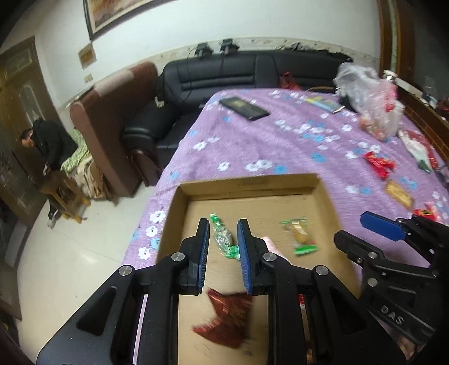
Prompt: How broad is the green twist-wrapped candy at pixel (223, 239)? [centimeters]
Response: Around 2.1 centimeters.

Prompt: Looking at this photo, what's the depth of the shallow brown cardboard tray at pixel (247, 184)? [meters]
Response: Around 0.234 meters.

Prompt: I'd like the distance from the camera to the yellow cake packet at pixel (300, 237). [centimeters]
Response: Around 18.0 centimeters.

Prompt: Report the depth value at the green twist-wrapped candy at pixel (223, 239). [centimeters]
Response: Around 19.5 centimeters.

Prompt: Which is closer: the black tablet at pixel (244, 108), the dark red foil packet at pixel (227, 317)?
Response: The dark red foil packet.

